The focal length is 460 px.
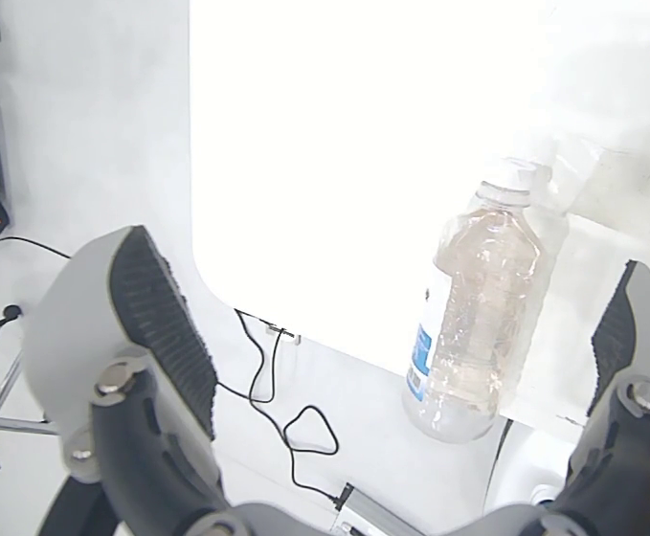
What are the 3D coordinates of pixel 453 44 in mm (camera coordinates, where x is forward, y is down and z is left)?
(265, -137, -78)

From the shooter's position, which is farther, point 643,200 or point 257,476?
point 257,476

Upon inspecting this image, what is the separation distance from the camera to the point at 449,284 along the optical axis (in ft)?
0.84

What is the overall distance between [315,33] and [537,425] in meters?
0.32

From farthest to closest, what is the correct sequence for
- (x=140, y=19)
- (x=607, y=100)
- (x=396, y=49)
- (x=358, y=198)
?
(x=140, y=19), (x=358, y=198), (x=396, y=49), (x=607, y=100)

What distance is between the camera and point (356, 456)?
4.161 feet

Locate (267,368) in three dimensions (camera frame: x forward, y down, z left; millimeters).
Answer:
(1322, 277, 157)

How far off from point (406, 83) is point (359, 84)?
0.113ft

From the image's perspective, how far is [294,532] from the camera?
62 millimetres

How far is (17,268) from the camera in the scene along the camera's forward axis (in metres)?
1.82

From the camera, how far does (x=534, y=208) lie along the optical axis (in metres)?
0.27

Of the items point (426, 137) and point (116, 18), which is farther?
point (116, 18)

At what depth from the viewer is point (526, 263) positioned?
10.30 inches

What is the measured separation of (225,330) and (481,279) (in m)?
1.17

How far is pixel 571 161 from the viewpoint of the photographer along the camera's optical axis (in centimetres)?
25.1

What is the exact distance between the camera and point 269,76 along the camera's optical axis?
13.43 inches

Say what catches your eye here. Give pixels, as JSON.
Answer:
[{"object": "clear water bottle", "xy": [475, 327]}]

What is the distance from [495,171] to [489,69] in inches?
2.44
